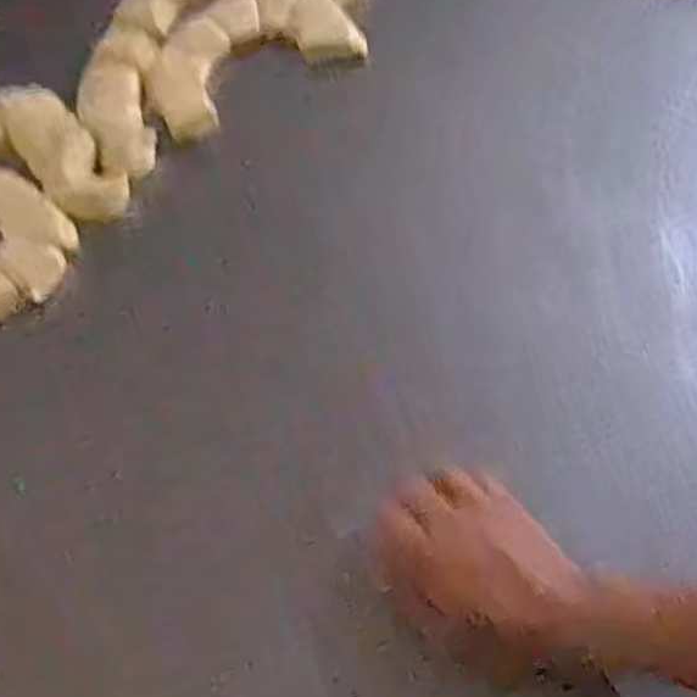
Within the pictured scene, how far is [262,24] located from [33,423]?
0.401 m

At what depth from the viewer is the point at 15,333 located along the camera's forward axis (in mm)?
684

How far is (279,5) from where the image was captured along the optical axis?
32.07 inches

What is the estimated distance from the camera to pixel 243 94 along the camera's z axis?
781 millimetres

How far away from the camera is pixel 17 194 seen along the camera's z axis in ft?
2.402

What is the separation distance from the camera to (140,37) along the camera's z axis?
80.3 cm

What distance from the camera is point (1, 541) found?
0.632 m

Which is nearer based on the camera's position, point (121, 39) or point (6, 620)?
point (6, 620)

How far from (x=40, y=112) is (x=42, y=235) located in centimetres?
11.1

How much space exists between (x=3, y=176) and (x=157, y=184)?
0.385 ft

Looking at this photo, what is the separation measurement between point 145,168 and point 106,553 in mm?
309

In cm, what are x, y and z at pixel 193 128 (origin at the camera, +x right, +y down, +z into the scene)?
(-12.6, -18.5, 76.8)

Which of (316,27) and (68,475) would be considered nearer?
(68,475)

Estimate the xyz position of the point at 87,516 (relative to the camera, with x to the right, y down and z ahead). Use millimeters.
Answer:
(-182, 120, 656)

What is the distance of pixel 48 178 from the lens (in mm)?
734

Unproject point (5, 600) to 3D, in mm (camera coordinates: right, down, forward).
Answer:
(-222, 167, 613)

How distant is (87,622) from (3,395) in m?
0.174

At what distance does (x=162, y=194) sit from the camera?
0.744 m

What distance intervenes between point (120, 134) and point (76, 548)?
1.101 ft

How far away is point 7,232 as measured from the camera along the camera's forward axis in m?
0.717

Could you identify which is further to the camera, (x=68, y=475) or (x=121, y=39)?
(x=121, y=39)
